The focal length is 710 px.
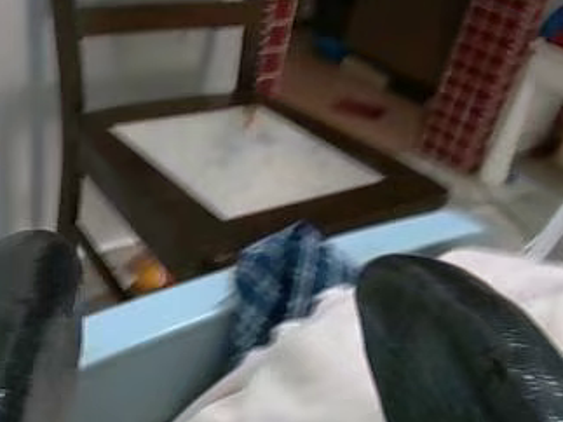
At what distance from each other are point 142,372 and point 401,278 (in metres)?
0.228

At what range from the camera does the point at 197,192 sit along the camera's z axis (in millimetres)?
850

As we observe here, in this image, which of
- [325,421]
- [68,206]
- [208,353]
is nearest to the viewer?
[325,421]

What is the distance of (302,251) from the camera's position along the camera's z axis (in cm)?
33.4

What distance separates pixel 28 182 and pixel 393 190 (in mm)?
558

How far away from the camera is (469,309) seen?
8.2cm

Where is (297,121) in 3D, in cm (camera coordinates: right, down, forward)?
(2.0, -13.6, 108.4)

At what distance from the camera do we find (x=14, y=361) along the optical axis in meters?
0.063

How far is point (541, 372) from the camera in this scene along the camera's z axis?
0.232 ft

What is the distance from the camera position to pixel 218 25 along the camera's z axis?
3.567 ft

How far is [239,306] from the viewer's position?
32.2 cm

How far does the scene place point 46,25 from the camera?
98.1 centimetres

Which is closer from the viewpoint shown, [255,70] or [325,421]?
[325,421]

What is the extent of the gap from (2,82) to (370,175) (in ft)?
1.755

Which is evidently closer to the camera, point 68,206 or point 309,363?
point 309,363

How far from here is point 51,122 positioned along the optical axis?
3.474 feet

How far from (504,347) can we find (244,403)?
0.163 m

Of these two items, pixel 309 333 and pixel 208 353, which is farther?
pixel 208 353

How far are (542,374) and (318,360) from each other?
6.51 inches

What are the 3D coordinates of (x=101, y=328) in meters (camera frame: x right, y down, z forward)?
(-0.077, 0.050, 0.294)

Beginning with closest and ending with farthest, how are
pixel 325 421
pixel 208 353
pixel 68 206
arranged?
pixel 325 421 → pixel 208 353 → pixel 68 206

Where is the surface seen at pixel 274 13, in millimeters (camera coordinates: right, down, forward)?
(-16, -345, 1250)

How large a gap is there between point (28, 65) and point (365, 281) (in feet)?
3.235
